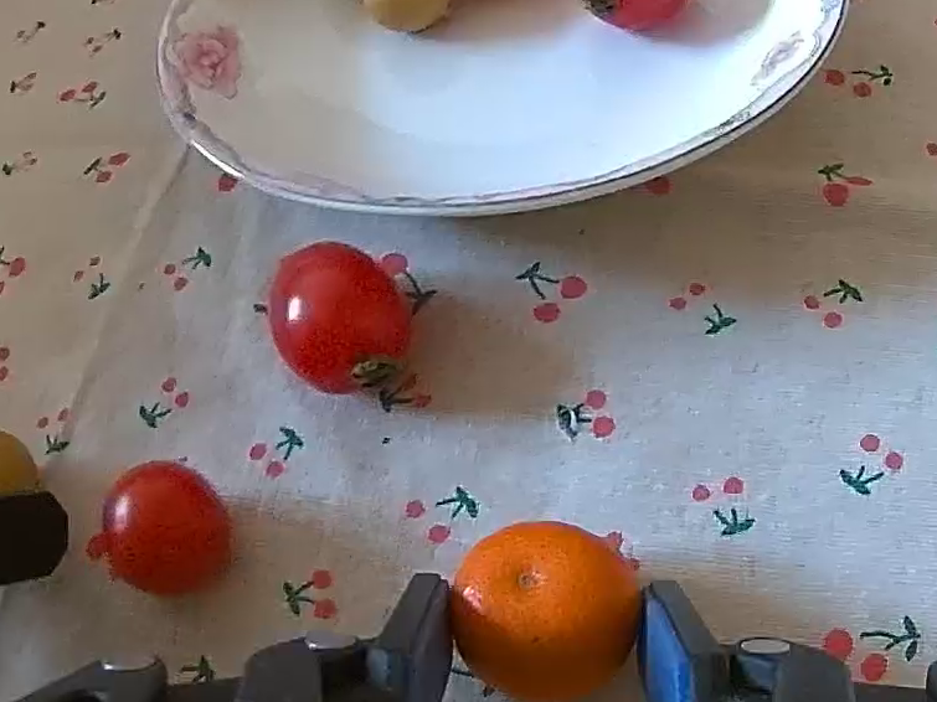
[request] Starting above the orange near (541, 607), does the gripper need to move right in the image to reach the large tomato near (341, 321)?
[reply] No.
[request] To shift a zoomed-in viewing window from the orange near (541, 607) over to the large tomato near (341, 321), would the window move right or left?
[reply] Left.
[request] Trimming the image upward from its lower edge, which of the large tomato near (341, 321) or the orange near (541, 607) is the first to be trimmed off?
[reply] The orange.
